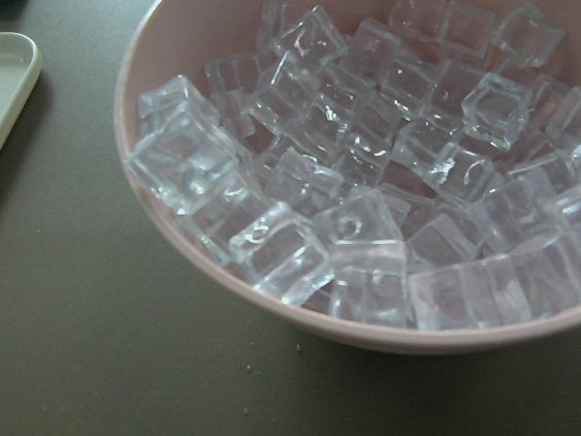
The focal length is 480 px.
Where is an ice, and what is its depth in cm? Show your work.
Position in the image: (526, 34)
Edges: (502, 14), (550, 54)
Size in pixels = √((550 - 502)² + (54 - 14)²) = 62 px
Physical size ≈ 2.9 cm
Depth = focal length × physical size / size in pixels = 480 × 2.9 / 62 = 22.5 cm
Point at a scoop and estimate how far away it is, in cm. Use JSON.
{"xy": [19, 52], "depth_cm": 31.5}
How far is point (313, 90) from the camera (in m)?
0.207
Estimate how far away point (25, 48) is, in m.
0.312
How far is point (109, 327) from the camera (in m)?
0.220
